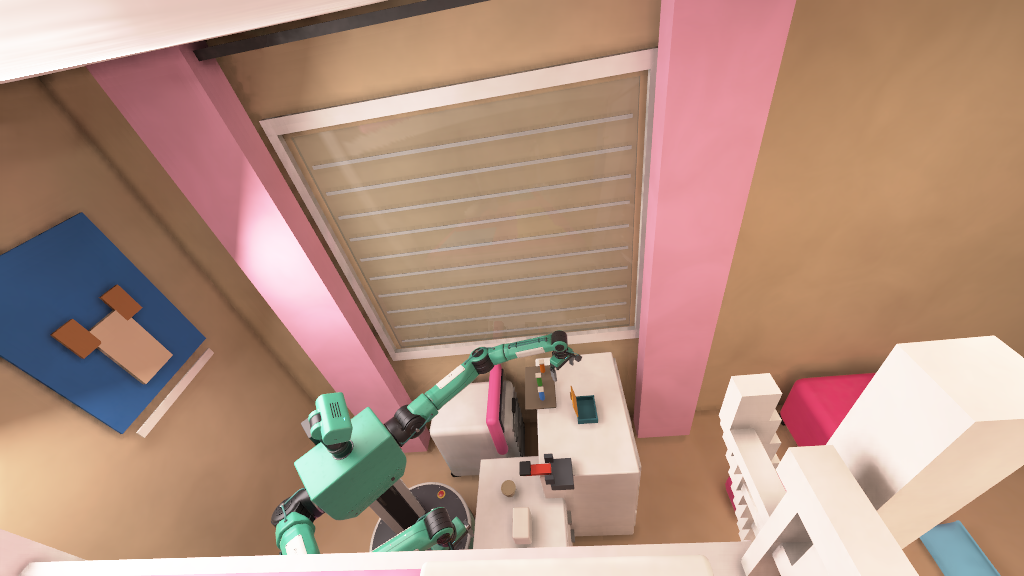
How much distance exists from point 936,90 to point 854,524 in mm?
1786

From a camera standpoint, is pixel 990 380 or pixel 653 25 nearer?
pixel 990 380

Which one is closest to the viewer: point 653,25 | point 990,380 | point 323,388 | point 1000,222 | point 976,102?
point 990,380

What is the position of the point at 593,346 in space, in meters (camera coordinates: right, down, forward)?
(0.487, 0.350, 2.264)

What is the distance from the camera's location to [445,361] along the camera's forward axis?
2384 mm

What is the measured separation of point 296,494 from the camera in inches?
54.10

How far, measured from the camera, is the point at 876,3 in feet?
3.959

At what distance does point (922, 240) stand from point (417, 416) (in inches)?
95.05

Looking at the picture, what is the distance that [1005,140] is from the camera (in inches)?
57.61

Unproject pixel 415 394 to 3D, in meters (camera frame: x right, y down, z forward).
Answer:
(-0.667, 0.736, 2.616)

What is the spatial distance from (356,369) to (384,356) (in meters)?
0.170

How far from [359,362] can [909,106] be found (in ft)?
8.670

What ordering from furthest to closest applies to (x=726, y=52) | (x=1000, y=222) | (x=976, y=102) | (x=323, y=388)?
(x=323, y=388), (x=1000, y=222), (x=976, y=102), (x=726, y=52)

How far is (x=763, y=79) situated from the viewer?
1.174 meters

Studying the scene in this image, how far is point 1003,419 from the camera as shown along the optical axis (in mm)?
326

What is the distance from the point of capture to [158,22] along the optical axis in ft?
0.512

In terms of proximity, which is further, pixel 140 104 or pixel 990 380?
pixel 140 104

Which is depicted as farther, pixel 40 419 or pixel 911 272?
pixel 911 272

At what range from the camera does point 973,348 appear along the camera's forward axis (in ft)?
1.247

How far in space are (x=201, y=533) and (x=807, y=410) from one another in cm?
321.8

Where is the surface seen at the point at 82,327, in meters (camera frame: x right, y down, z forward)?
(-1.605, 0.148, 1.415)

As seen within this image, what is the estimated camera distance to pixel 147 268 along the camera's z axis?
1.701m

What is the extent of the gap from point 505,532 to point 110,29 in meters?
2.068
